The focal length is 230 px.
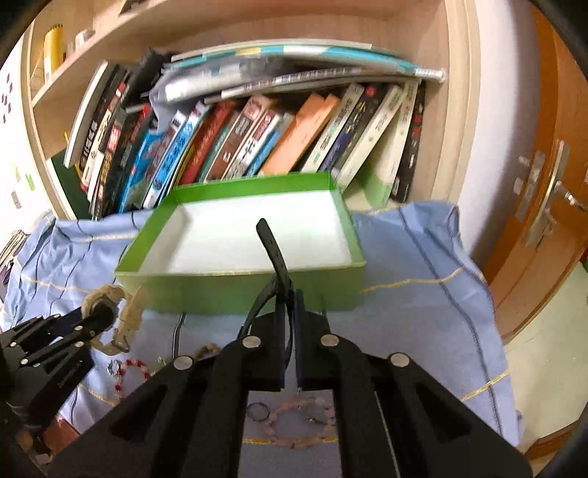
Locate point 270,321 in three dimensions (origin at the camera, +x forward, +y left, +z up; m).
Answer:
(0.091, 0.009, -0.035)

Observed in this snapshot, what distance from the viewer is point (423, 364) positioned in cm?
17.3

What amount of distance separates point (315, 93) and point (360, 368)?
348 millimetres

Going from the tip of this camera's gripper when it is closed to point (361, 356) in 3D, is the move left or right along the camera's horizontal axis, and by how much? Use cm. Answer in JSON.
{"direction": "right", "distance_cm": 2.3}

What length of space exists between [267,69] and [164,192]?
0.293 meters

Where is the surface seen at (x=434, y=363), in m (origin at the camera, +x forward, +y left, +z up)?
(0.170, -0.147, -0.126)

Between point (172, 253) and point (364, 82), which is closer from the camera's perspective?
point (364, 82)

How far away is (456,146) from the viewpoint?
0.739ft

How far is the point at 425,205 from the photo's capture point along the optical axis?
0.308 meters

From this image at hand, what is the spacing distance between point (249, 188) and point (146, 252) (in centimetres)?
19.3

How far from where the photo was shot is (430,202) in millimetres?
294

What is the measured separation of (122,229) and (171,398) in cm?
46.0

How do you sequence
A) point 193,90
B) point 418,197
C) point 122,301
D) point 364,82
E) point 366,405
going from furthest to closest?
point 418,197
point 364,82
point 193,90
point 122,301
point 366,405

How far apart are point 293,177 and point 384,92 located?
0.198 metres

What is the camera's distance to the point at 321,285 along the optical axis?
0.209 m

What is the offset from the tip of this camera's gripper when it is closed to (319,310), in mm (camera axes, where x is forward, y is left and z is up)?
(110, -31, -42)

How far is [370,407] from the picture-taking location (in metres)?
0.045

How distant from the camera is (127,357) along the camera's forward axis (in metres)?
0.194

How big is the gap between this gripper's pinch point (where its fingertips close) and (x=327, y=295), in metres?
0.100

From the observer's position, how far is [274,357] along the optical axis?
72mm

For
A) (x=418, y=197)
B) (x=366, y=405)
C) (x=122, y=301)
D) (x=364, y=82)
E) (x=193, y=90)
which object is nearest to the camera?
(x=366, y=405)

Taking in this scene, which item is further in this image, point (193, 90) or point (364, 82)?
point (364, 82)

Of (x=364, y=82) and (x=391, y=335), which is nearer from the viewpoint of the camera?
(x=391, y=335)

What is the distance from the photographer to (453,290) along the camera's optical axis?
9.31 inches

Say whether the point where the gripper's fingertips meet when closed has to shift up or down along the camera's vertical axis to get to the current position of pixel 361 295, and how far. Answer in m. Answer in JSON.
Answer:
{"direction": "down", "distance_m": 0.029}

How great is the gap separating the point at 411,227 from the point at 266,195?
25.1 centimetres

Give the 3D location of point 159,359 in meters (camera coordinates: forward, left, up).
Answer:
(0.199, 0.149, -0.135)
